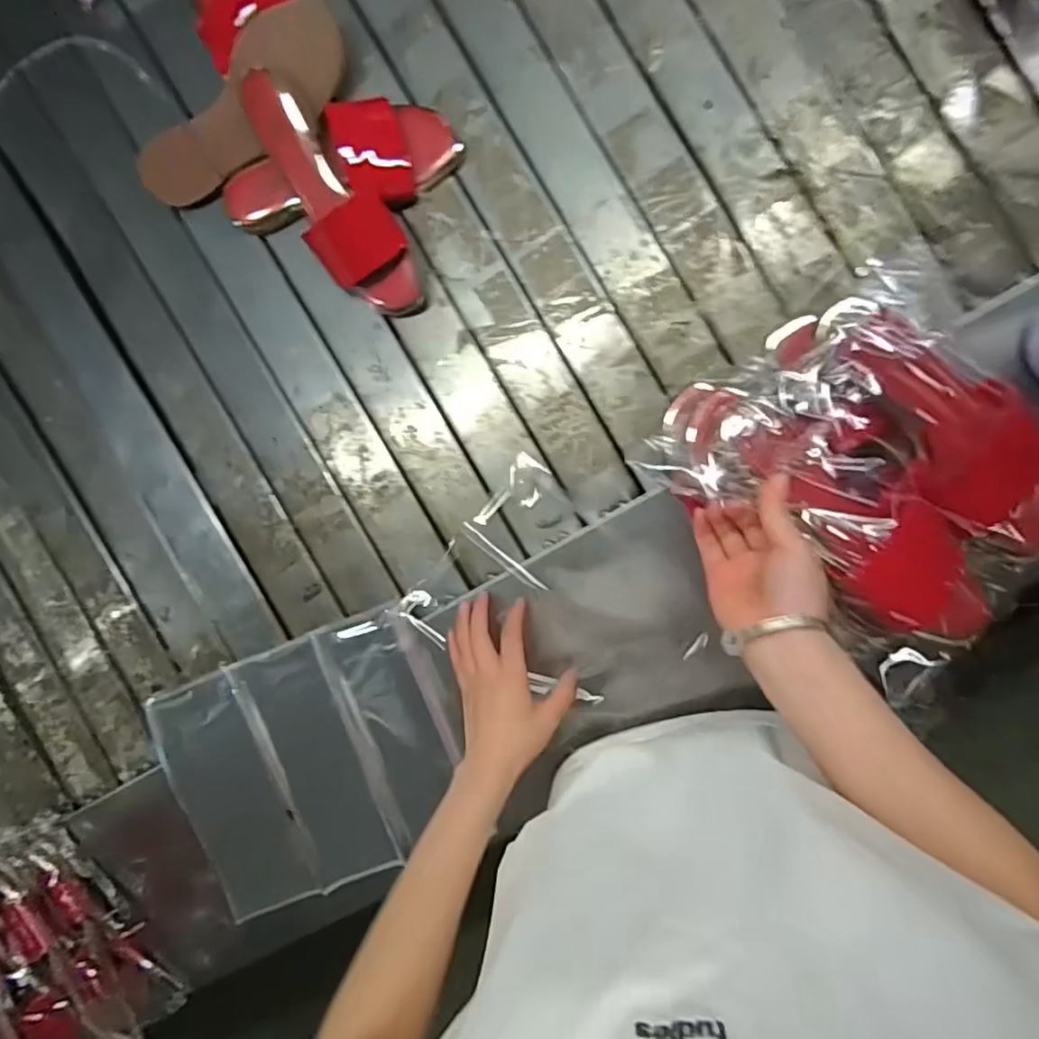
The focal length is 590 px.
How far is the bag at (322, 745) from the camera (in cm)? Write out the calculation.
Edge pixels: (171, 791), (452, 679)
Actual span ~ 31.0 cm
Span in pixels = sqrt((452 - 171)**2 + (791 - 679)**2) = 302 px
Distance from the camera = focal length * actual span / span in pixels = 590 * 31.0 / 302 = 60.6 cm
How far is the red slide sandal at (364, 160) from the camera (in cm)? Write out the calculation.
Edge pixels: (222, 192), (463, 143)
Actual span ~ 23.3 cm
Span in pixels = sqrt((463 - 222)**2 + (192 - 143)**2) = 246 px
Distance from the camera = focal length * actual span / span in pixels = 590 * 23.3 / 246 = 55.9 cm
